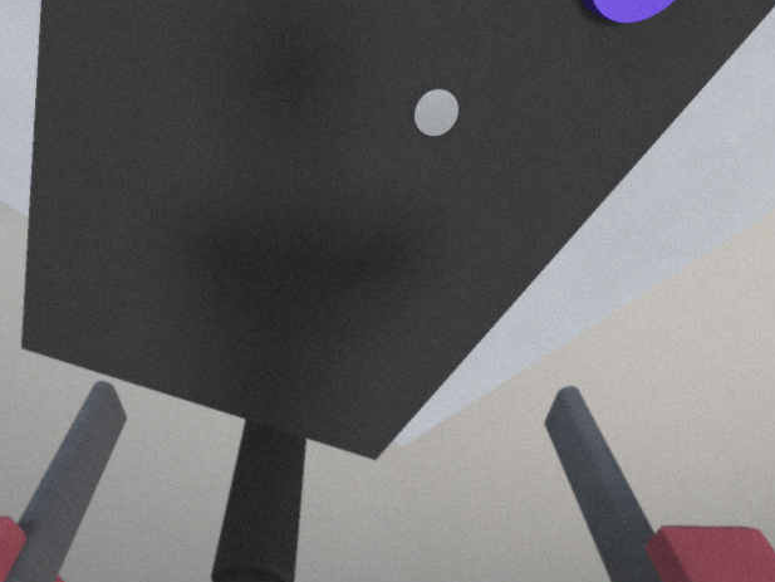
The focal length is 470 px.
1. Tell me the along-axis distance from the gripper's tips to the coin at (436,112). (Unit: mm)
168 mm or so.
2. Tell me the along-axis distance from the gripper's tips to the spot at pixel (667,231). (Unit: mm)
167 mm or so.
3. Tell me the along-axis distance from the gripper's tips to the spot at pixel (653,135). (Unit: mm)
168 mm or so.
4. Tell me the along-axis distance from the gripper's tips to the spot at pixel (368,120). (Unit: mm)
170 mm or so.
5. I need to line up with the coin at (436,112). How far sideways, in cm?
Approximately 4.7 cm right.
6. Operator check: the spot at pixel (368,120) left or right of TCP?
Looks like right.
